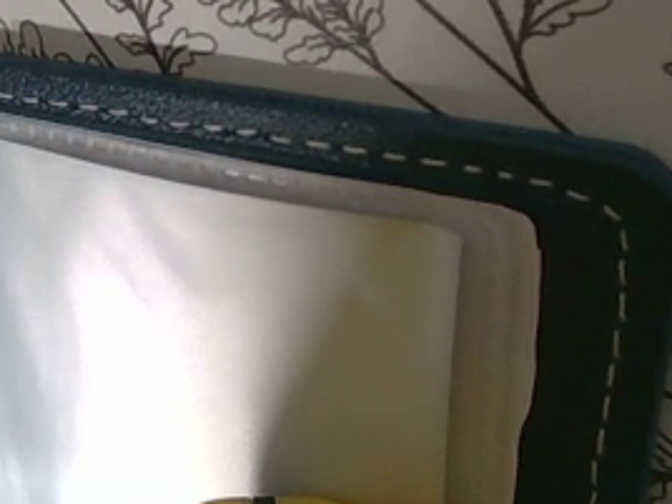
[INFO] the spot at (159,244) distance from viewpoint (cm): 9
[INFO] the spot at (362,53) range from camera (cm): 7
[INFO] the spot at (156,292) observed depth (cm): 9
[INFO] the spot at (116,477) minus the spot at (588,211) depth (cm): 3
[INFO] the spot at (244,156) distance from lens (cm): 8
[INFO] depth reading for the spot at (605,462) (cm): 8
